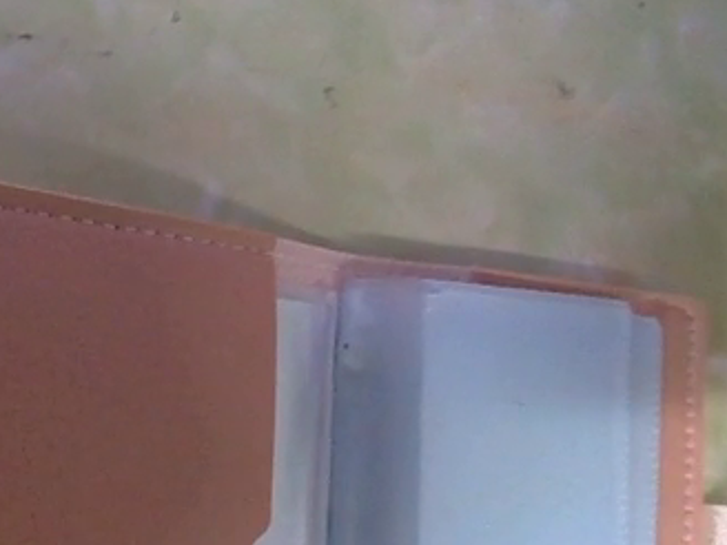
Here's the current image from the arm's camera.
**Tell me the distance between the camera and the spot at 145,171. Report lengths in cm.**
12.7 centimeters

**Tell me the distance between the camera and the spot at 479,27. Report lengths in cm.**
16.6 centimeters

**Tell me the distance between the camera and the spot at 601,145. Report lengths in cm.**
18.1 centimeters

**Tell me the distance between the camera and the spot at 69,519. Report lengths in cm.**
9.6 centimeters

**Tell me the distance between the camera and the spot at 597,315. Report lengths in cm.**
16.5 centimeters

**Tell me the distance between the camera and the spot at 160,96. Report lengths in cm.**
12.9 centimeters

